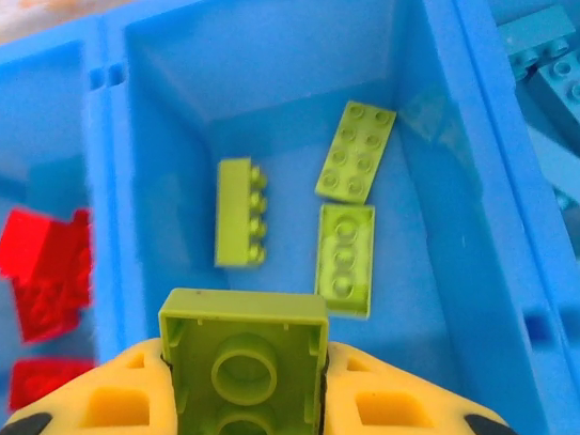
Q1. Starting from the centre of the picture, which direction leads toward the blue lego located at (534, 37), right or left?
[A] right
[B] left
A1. [A]

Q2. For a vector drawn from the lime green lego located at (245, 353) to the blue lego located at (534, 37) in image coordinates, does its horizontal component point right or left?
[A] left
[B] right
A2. [B]

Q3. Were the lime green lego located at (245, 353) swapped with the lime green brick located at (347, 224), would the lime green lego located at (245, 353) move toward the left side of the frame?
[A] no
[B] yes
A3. [A]

